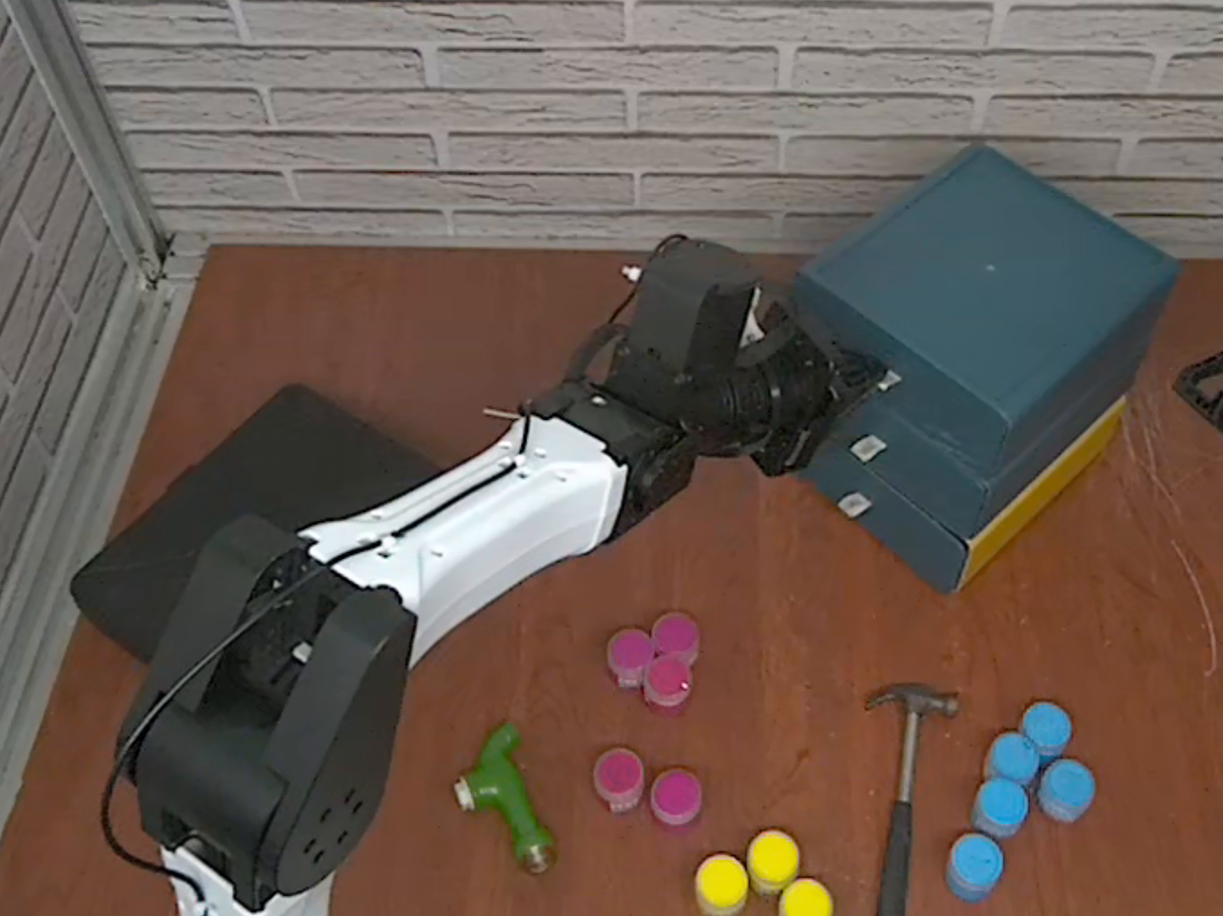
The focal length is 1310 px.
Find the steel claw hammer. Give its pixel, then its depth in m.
(913, 700), 0.934 m
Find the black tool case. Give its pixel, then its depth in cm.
(220, 482), 101.3 cm
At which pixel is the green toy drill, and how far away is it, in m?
(496, 785), 0.888 m
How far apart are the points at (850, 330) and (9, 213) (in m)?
0.678
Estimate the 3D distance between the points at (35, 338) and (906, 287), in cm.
71.6
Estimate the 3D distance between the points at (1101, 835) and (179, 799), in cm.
62.2
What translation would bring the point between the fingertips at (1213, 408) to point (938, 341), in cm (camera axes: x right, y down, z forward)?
-12.9, -4.1, 13.7
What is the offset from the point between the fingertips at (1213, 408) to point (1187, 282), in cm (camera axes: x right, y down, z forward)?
5.8, -8.5, 19.5
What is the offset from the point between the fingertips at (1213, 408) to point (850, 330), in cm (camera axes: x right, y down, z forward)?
-18.7, -4.9, 14.6
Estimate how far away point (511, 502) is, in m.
0.609
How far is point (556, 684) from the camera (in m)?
0.956
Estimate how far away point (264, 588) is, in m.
0.514
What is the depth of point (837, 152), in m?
1.189
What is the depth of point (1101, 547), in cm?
103.2
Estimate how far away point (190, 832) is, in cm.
52.2
